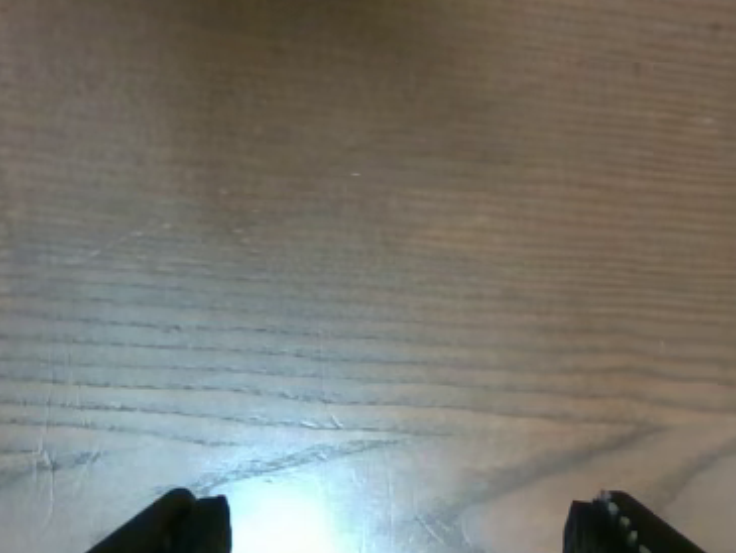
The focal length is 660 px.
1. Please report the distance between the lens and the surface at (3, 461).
22.0 centimeters
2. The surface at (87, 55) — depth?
21.0 centimeters
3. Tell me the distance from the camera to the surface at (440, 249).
24.1 centimeters
